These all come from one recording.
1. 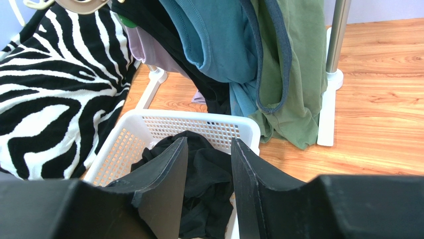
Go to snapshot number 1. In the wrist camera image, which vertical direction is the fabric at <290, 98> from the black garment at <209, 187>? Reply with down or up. Up
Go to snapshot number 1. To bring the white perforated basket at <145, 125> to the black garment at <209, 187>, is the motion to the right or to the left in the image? Right
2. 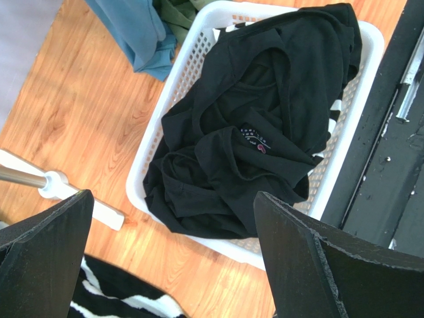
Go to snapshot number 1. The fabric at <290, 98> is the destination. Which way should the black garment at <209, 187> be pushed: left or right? Right
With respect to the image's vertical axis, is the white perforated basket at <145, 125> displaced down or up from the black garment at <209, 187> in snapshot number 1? Up
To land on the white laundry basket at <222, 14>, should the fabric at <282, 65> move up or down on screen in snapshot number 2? Up
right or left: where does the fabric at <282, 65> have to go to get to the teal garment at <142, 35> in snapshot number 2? Left
